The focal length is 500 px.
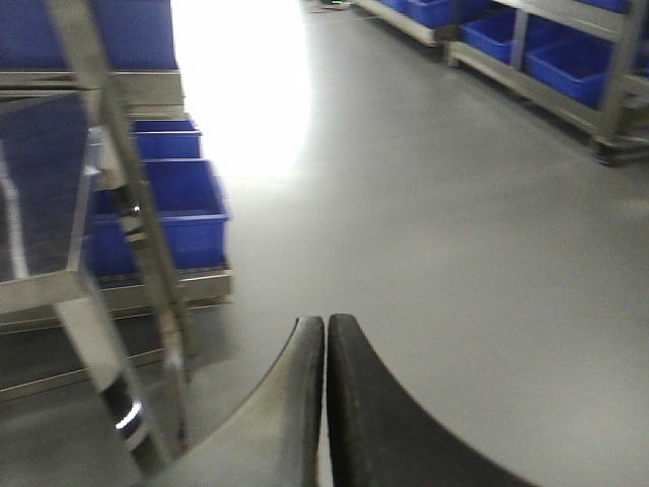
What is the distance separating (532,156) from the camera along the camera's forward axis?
221.4 cm

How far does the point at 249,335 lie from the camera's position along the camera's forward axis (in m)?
1.421

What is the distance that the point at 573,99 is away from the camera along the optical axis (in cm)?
246.8

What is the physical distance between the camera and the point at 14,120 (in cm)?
77.3

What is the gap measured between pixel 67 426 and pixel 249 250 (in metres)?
0.758

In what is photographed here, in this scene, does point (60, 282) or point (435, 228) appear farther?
point (435, 228)

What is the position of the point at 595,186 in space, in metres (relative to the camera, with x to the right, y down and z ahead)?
(1.077, -0.163, 2.001)

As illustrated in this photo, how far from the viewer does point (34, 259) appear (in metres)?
0.512

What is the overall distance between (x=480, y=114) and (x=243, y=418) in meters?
2.720

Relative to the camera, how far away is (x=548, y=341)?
139.0 centimetres

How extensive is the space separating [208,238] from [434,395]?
27.94 inches

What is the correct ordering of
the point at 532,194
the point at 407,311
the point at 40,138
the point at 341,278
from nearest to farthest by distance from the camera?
1. the point at 40,138
2. the point at 407,311
3. the point at 341,278
4. the point at 532,194

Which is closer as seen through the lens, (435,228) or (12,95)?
(12,95)

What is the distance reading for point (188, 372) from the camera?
1.312m

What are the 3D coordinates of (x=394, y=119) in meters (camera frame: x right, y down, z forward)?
(0.370, -0.563, 2.610)

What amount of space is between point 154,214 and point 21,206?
0.501m

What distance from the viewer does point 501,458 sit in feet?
3.712

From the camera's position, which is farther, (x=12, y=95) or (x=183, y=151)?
(x=183, y=151)

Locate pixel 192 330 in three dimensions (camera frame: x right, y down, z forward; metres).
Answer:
(-0.361, 0.283, 1.378)

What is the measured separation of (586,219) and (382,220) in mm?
734

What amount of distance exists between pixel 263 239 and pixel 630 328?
1172 mm

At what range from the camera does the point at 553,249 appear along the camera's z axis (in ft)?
5.608

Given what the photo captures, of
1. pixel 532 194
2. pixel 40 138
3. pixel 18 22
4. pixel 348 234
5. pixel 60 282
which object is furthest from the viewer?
pixel 532 194
